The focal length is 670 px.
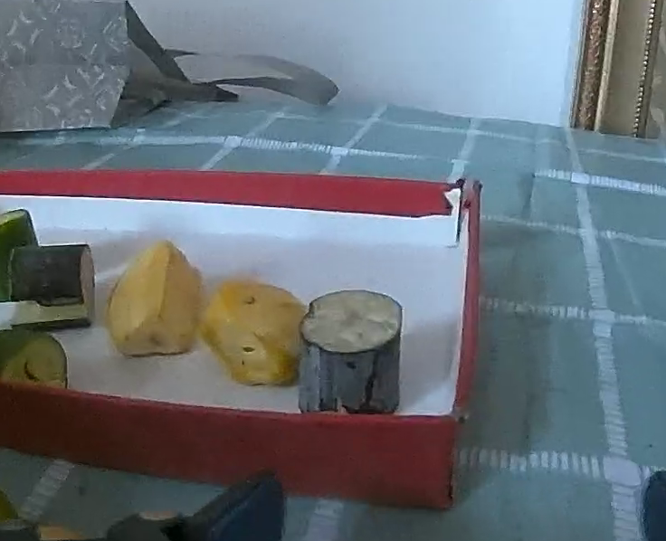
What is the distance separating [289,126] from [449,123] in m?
0.147

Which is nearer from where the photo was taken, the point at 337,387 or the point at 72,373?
the point at 337,387

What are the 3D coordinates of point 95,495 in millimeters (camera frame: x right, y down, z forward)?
(-78, 69, 197)

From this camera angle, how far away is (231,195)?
1.202 ft

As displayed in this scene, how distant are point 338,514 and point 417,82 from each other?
0.701 metres

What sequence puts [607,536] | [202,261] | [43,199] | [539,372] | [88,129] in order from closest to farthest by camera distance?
[607,536]
[539,372]
[202,261]
[43,199]
[88,129]

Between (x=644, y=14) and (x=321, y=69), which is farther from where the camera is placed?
(x=321, y=69)

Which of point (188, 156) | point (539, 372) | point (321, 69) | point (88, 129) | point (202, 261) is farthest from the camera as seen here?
point (321, 69)

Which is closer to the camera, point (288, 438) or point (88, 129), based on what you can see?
point (288, 438)

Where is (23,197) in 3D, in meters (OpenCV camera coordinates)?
(-0.193, -0.047, 0.387)

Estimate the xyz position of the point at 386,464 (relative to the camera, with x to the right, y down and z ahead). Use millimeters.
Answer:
(14, 54, 183)

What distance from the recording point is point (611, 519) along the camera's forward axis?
180 mm

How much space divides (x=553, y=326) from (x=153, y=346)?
0.558 feet

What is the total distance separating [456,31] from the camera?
77.6cm

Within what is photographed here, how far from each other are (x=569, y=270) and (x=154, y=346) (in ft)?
0.687

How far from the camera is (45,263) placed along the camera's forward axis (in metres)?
0.268

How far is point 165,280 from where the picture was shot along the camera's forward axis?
26.9cm

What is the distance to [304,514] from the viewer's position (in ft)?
0.624

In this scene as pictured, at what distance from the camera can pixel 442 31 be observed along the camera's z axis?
2.562 ft

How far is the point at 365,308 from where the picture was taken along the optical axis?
0.763 ft

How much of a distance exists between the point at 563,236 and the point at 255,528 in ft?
1.018

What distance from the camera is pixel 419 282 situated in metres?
0.313

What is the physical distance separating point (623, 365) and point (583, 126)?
49.0 centimetres
